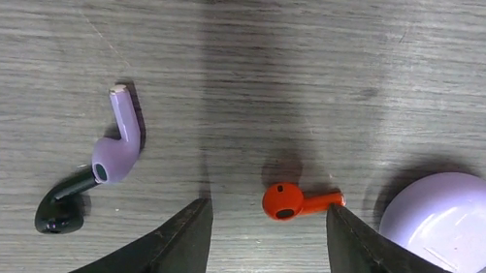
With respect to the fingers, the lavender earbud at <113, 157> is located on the left.
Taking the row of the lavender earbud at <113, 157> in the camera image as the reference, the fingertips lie below it.
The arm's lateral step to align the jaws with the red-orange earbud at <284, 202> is 7 millimeters to the right.
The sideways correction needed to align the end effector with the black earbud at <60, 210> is 75 millimeters to the left.
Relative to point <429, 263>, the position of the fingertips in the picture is higher.
